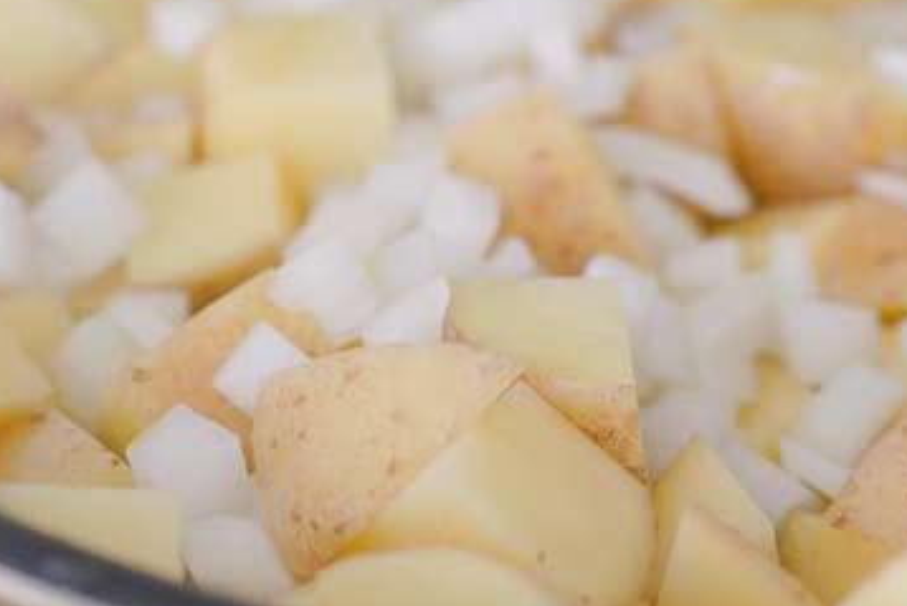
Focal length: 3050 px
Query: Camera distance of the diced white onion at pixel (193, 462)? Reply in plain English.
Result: Estimated at 25.7 cm.
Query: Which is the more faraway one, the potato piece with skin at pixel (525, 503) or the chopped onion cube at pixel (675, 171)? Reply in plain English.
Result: The chopped onion cube is further away.
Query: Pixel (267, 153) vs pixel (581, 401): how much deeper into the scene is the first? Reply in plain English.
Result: It's 4.9 cm farther away.
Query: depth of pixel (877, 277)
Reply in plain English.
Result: That's 28.8 cm.
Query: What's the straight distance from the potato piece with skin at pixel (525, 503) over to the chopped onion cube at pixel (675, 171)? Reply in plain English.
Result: It comes to 7.1 cm.
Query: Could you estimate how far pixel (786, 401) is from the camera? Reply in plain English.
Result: Pixel (786, 401) sits about 27.5 cm away.
